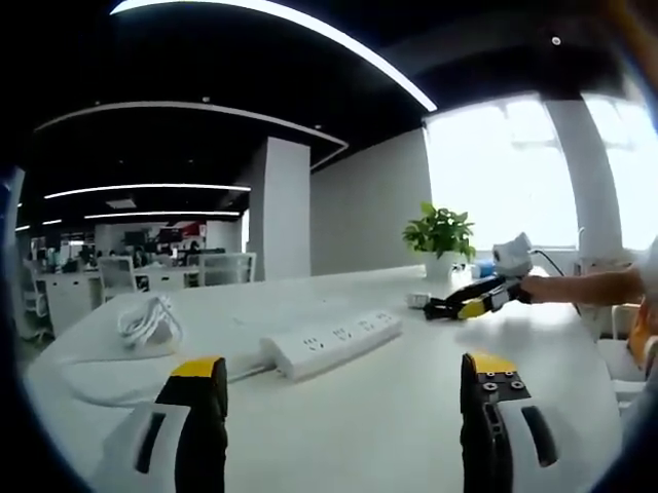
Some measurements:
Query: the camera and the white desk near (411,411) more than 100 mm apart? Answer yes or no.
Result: Yes.
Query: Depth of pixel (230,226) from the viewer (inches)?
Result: Somewhere near 196.5 in.
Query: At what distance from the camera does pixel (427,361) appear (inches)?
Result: Depth: 9.2 in.
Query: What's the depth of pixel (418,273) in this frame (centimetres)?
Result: It's roughly 115.9 cm from the lens.
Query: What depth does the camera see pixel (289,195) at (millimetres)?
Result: I'd estimate 3322 mm.
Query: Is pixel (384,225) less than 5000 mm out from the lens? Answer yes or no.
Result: Yes.
